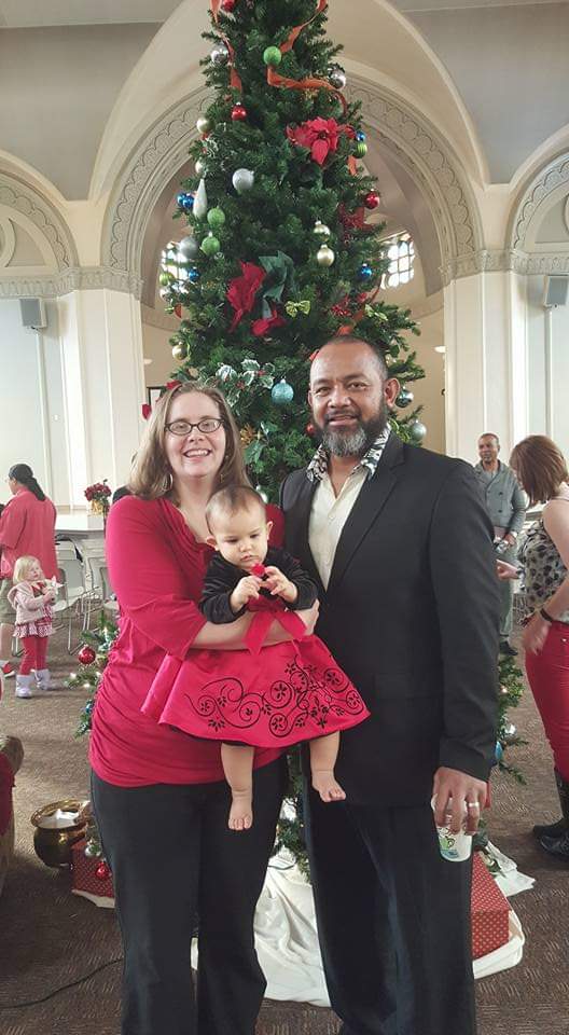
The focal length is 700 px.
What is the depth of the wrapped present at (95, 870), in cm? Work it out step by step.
Edge pixels: (83, 838), (112, 909)
Real size ≈ 33.8 cm
Size in the image = sqrt((112 - 83)^2 + (909 - 838)^2) = 77 px
Depth = focal length * real size / size in the image = 700 * 33.8 / 77 = 307.3 cm
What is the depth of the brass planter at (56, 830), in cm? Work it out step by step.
Edge pixels: (60, 801), (60, 868)
Real size ≈ 30.9 cm
Size in the image = 868 - 801 = 67 px
Depth = focal length * real size / size in the image = 700 * 30.9 / 67 = 322.8 cm
